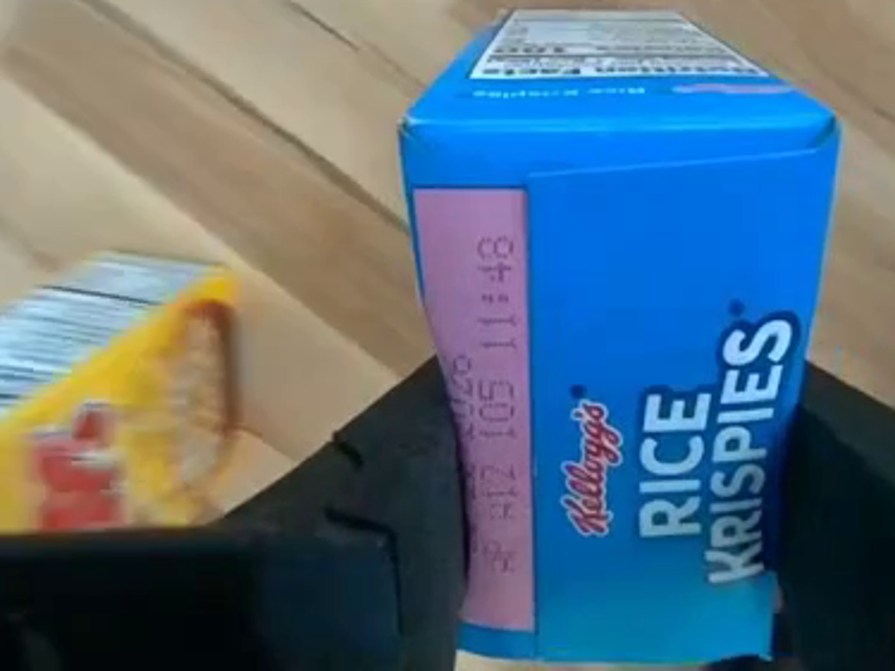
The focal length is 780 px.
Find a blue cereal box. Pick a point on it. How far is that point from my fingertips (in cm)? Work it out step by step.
Where the fingertips would meet: pixel (620, 375), depth ≈ 10.9 cm
Blue cereal box: pixel (619, 328), depth ≈ 8.5 cm
Ahead = object depth − fingertip depth = 8.5 − 10.9 = -2.4 cm
Right of the fingertips ≈ -0.3 cm
Down from the fingertips ≈ -0.9 cm
Straight-line distance = √(ahead² + right² + down²) = √((-2.4)² + (-0.3)² + (-0.9)²) = 2.6 cm
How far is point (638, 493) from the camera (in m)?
0.092
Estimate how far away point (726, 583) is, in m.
0.096
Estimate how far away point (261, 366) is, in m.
0.260
